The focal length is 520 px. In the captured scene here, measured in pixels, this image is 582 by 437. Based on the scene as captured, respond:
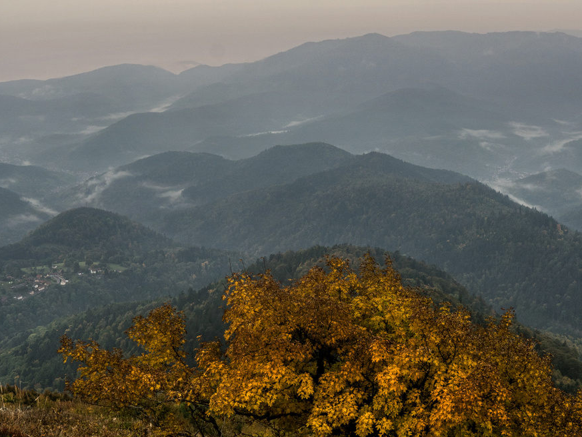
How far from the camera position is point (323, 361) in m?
23.9

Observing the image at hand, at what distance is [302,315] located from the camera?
22.9 meters

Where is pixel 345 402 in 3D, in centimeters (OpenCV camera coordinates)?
(215, 741, 1984)

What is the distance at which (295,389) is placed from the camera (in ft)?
73.3

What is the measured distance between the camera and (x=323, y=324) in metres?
23.0

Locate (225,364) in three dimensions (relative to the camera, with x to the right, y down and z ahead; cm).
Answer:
(-304, 695, 2361)

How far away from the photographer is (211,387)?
2277 cm

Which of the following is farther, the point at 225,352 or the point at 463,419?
the point at 225,352

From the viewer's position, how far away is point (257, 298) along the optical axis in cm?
2447

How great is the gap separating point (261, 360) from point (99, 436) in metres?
6.62

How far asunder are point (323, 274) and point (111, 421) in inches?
491

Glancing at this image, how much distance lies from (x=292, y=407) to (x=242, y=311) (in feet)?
16.4

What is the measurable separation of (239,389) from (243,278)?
24.2 ft

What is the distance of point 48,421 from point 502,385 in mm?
18046

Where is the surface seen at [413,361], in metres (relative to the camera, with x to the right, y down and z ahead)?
(4.78, 5.75, 19.65)

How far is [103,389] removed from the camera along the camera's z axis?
76.5ft

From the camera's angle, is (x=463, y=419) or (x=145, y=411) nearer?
(x=463, y=419)

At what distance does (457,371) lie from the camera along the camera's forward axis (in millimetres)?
19291

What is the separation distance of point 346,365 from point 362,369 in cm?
104

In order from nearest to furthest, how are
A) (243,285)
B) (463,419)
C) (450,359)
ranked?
(463,419) → (450,359) → (243,285)

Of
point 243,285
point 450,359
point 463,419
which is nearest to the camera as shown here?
point 463,419

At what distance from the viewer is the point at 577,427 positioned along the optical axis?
20.4 meters

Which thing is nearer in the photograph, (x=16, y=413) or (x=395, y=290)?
(x=16, y=413)
